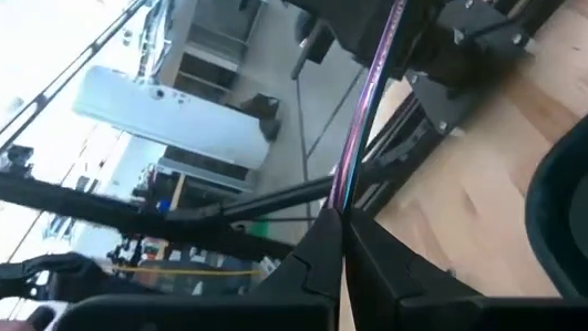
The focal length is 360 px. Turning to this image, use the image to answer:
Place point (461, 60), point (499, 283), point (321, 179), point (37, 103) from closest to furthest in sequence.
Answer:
1. point (499, 283)
2. point (461, 60)
3. point (321, 179)
4. point (37, 103)

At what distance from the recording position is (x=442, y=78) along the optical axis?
1.231 ft

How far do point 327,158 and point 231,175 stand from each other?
2001 millimetres

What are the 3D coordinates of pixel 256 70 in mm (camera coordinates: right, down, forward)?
(-467, -1191, 4514)

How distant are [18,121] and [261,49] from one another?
2599 mm

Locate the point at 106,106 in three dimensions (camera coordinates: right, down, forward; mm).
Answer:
(-2048, -644, 4001)

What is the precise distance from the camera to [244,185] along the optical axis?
4.495m

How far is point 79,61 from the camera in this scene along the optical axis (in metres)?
3.727

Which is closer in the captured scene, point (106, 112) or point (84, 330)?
point (84, 330)

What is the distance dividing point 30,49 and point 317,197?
4040 mm

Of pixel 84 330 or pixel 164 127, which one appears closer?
pixel 84 330

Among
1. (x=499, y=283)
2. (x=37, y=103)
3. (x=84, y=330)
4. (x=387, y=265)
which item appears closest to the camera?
(x=84, y=330)

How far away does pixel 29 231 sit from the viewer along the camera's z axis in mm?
4367

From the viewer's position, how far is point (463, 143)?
38.2 centimetres

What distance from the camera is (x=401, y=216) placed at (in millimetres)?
446

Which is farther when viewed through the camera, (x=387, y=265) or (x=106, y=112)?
(x=106, y=112)

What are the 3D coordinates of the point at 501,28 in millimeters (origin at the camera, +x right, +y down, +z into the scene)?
(202, -134, 340)

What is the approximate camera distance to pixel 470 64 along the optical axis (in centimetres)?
36.3

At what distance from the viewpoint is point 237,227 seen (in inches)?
21.14

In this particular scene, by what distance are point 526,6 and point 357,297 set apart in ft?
1.227

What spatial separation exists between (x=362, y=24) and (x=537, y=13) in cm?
16.8

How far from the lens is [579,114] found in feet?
0.894

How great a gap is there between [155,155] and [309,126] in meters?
2.101
